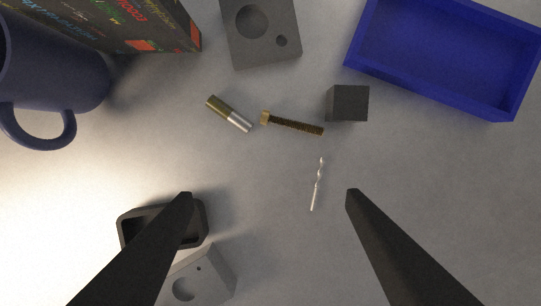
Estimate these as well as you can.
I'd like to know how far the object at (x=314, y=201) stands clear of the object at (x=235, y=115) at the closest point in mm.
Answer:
76
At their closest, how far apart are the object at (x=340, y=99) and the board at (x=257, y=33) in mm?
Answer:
43
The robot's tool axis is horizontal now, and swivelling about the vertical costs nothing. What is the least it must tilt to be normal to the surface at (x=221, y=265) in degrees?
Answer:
0
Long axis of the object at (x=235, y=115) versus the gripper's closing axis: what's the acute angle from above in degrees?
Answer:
37
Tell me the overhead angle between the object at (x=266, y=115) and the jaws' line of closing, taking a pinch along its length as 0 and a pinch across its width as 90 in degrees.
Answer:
15
